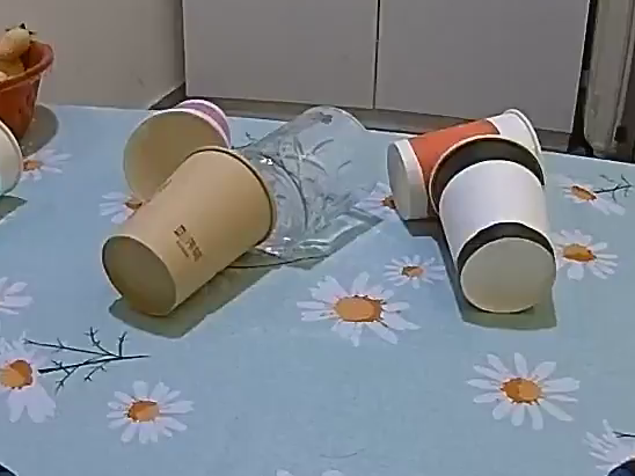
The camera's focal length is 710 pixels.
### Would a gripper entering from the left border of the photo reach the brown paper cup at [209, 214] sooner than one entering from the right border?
yes

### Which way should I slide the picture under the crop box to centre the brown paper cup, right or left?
right

